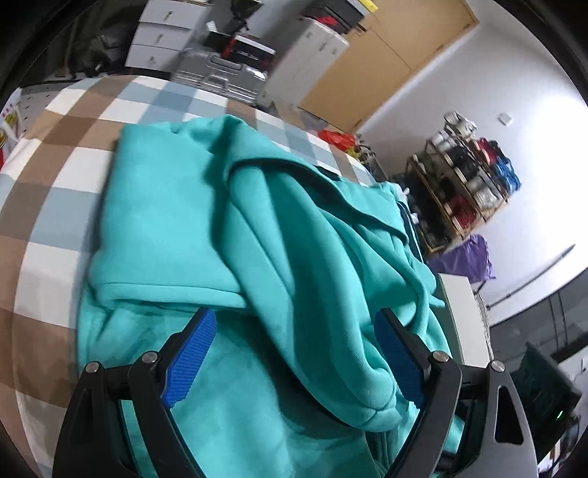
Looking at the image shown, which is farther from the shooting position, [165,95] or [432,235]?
[432,235]

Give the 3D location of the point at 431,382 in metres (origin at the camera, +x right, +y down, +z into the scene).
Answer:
(0.048, 0.046, 0.061)

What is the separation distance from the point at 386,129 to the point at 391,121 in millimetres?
96

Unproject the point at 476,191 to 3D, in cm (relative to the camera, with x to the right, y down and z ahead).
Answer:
(102.1, -34.1, 96.1)

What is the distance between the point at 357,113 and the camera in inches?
67.15

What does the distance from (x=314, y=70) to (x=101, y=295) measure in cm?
135.1

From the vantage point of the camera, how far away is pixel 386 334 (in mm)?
97

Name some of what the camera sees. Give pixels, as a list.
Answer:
- teal hoodie (257,235)

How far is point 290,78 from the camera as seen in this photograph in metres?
0.992

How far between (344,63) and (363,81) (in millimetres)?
241

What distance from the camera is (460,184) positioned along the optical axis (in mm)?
1069

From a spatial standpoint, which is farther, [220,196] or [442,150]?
[442,150]

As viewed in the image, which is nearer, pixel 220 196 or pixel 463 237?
pixel 220 196

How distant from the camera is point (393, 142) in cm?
162.6

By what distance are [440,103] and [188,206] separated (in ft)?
6.499

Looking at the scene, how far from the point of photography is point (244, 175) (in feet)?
0.599

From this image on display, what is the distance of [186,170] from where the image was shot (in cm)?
17.7

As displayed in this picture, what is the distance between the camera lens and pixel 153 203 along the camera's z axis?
0.143 metres
